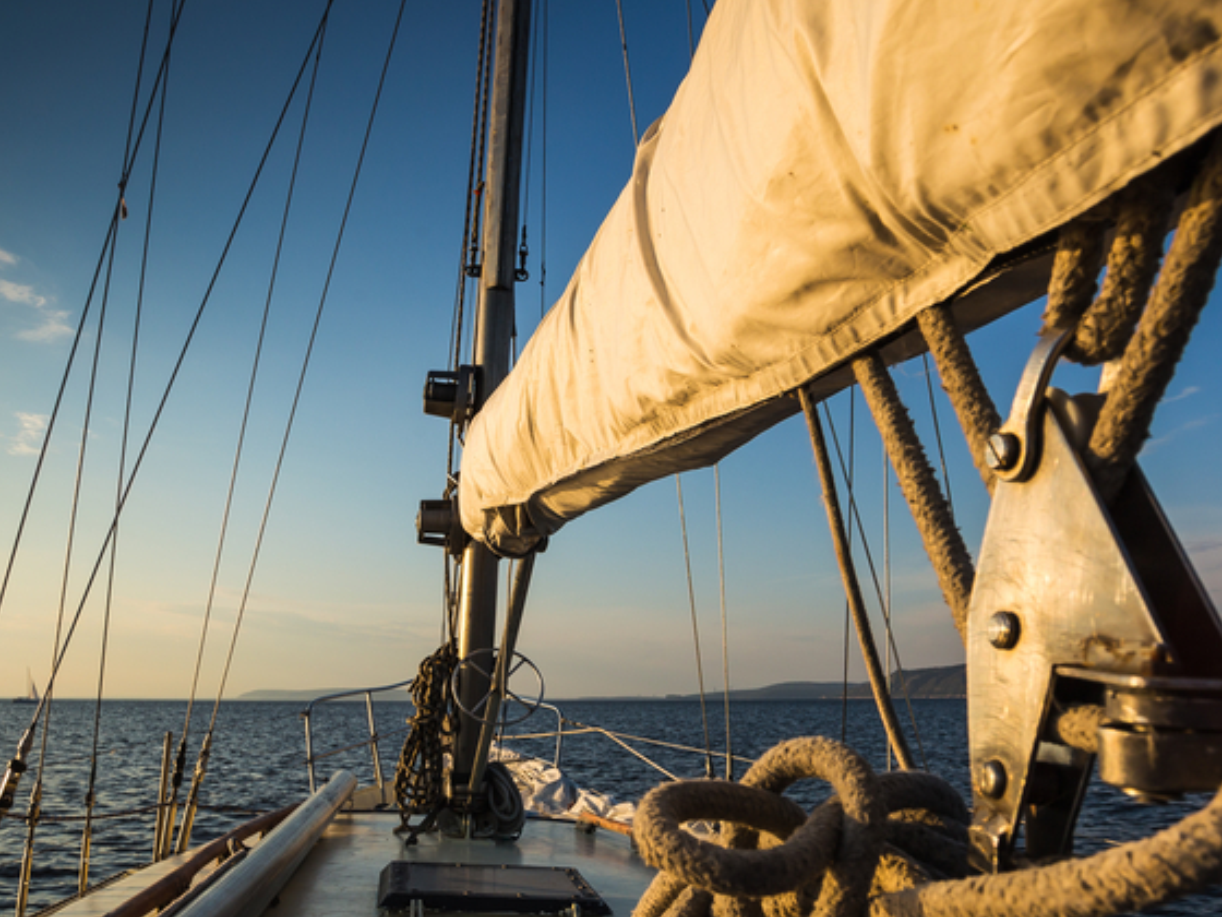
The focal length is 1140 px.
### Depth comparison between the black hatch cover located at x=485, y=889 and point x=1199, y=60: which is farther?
Looks like the black hatch cover located at x=485, y=889.

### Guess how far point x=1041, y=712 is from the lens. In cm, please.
That's 80.5 cm.

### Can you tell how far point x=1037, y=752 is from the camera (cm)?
About 81.1 cm.

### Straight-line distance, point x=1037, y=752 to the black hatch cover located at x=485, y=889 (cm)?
About 174.3 cm, straight-line.

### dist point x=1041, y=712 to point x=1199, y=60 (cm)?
It's about 42.6 cm.

